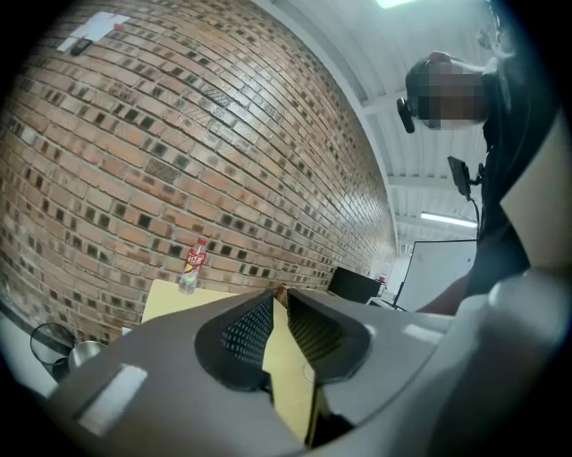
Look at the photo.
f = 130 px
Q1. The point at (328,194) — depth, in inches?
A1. Somewhere near 35.0 inches.

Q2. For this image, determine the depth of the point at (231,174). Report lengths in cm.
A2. Maybe 49.0 centimetres.

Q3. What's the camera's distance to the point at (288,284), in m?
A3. I'd estimate 0.801 metres.

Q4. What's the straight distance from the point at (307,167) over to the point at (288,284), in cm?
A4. Around 71.2 centimetres, point to point.

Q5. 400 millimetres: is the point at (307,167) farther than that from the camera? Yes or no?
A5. Yes

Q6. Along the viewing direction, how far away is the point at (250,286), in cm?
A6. 63.4 centimetres, roughly.

